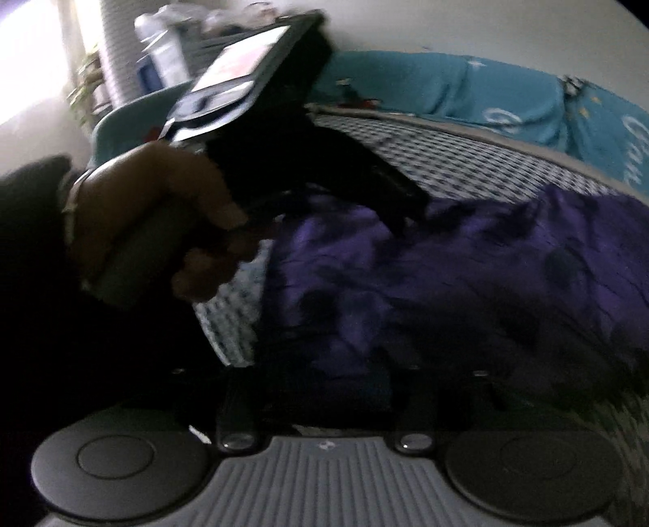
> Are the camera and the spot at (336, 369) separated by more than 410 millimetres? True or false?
false
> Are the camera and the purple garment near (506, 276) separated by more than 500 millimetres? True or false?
false
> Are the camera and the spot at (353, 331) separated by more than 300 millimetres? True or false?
false
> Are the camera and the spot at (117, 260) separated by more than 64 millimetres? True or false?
true
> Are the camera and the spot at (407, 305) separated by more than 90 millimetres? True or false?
true
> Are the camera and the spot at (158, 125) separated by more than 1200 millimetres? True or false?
false
